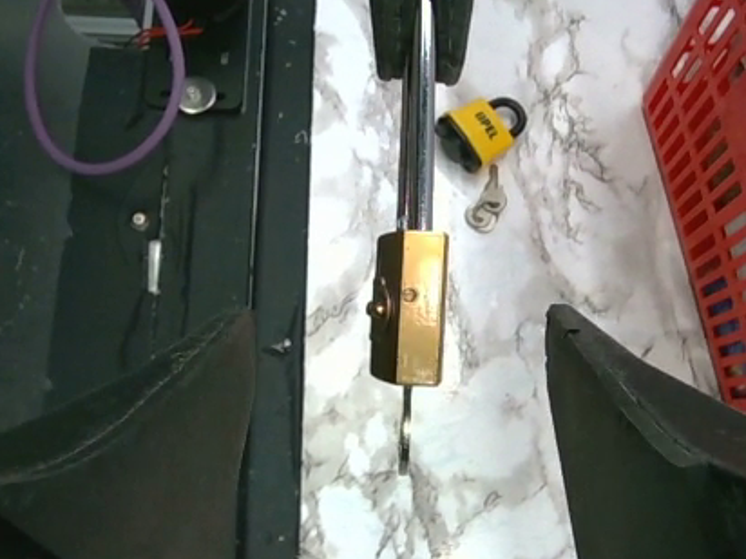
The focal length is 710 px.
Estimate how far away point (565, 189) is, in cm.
54.1
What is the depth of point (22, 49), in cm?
51.3
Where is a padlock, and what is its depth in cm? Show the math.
Location: (473, 132)
Edge pixels: (470, 104), (497, 159)
Size in pixels = sqrt((497 - 470)^2 + (159 - 104)^2) = 61 px
Physical size ≈ 4.5 cm
Depth = focal length * physical size / size in pixels = 710 * 4.5 / 61 = 52.4 cm
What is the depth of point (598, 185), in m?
0.546
